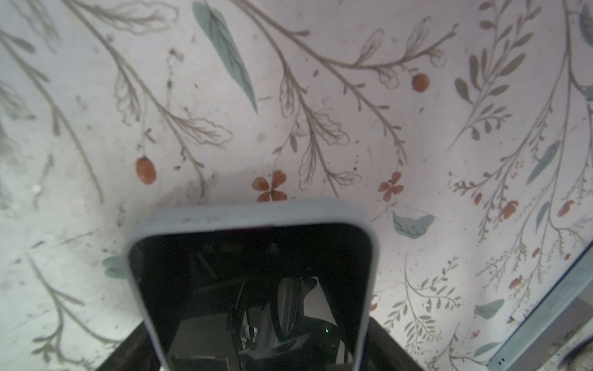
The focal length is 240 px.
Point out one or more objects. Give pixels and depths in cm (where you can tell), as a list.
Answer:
- pale phone case [251,213]
- flowery table [45,276]: 6.5 cm

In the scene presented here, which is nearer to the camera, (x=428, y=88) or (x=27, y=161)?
(x=27, y=161)

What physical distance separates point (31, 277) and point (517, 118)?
19.2cm

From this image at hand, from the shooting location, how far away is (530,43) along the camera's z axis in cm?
10.6

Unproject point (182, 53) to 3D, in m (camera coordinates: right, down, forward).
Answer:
(-0.030, -0.032, 0.060)

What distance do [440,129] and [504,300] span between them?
15.5cm

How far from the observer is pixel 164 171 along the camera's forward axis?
0.224 ft

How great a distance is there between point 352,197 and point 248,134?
4.9 cm

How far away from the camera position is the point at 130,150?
63 millimetres

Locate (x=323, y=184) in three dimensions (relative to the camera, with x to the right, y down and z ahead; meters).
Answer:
(0.009, 0.000, 0.093)

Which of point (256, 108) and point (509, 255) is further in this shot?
point (509, 255)

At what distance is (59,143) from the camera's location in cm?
5.5

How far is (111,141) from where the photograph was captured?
0.060 meters

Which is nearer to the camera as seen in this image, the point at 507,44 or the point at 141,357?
the point at 141,357

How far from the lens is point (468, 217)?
0.443 ft

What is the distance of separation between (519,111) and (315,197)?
97 mm

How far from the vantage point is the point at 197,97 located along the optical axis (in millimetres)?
65

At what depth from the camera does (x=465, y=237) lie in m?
0.141
